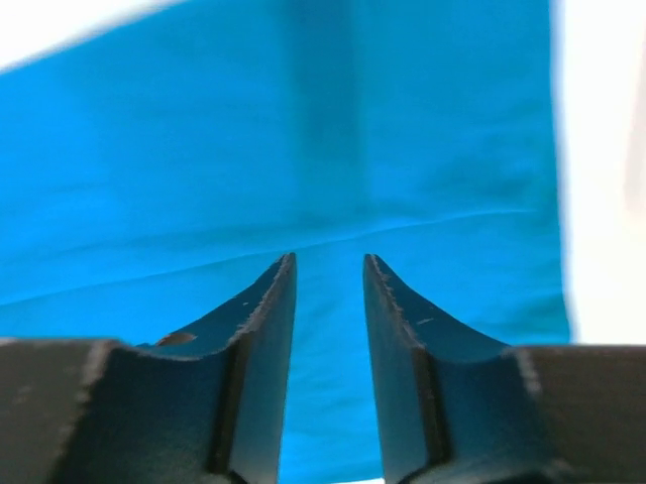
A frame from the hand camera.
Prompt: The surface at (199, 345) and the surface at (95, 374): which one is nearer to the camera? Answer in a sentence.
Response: Pretty sure it's the surface at (95, 374).

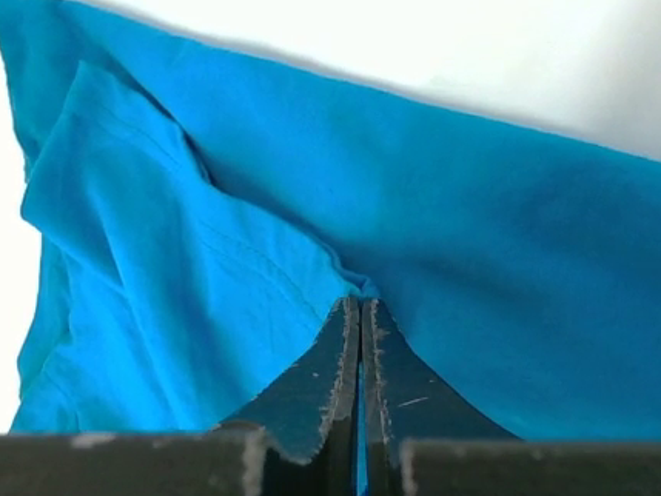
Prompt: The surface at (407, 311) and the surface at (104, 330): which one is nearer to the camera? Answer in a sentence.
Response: Pretty sure it's the surface at (407, 311).

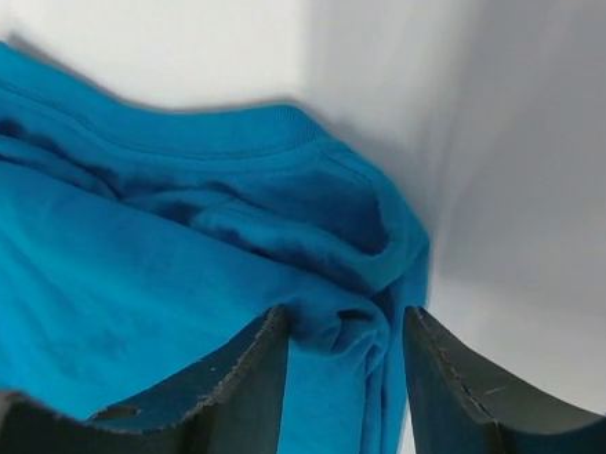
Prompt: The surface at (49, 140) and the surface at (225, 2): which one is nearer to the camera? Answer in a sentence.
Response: Pretty sure it's the surface at (225, 2).

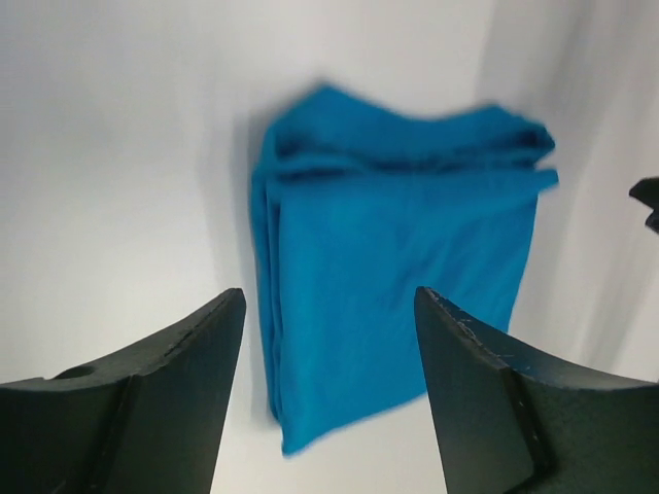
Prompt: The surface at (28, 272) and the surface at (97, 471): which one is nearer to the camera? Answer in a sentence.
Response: Pretty sure it's the surface at (97, 471).

